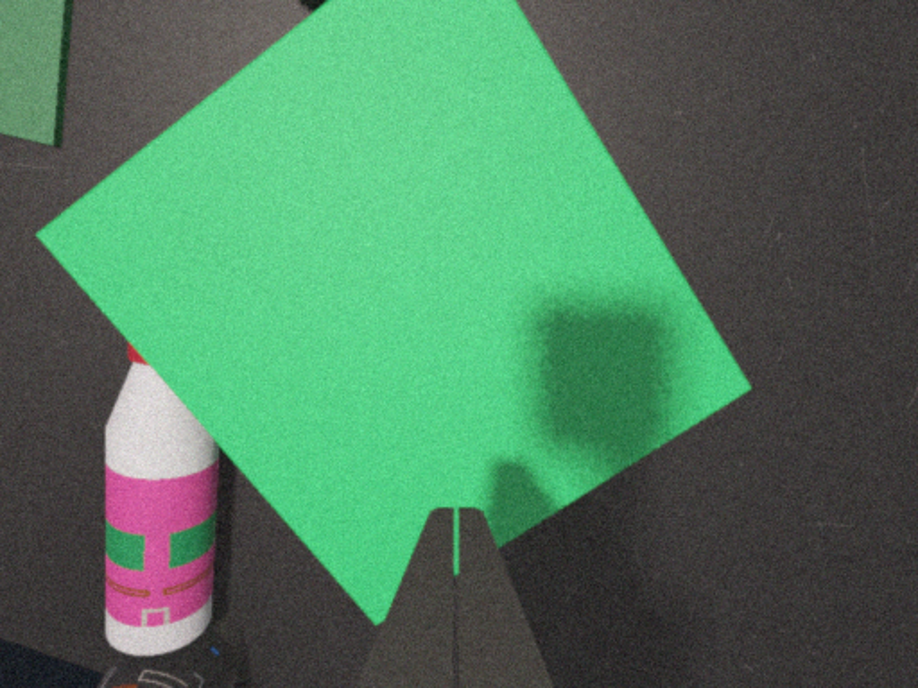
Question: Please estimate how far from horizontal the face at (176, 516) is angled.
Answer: 38 degrees

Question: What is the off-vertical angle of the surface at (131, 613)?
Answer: 83 degrees

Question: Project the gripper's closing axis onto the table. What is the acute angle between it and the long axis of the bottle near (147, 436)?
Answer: 82 degrees

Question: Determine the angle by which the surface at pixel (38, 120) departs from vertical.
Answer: 90 degrees

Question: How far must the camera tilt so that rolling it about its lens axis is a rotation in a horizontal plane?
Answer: 14 degrees

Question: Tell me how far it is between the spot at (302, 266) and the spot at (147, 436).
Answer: 12.3 cm

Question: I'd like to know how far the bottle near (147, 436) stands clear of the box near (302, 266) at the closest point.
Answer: 1.4 cm

